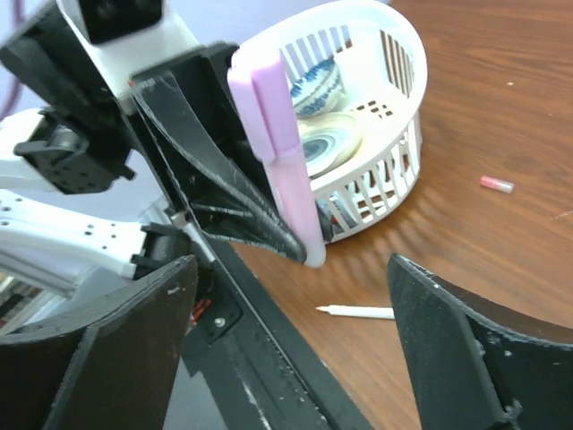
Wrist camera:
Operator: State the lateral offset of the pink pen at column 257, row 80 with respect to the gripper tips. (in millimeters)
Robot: left 12 millimetres
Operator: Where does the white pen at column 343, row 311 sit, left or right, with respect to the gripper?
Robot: right
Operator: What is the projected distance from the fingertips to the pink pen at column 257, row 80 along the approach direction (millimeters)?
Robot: 41 millimetres
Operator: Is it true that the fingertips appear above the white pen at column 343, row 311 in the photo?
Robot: yes
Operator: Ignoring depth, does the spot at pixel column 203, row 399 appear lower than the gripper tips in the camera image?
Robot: yes
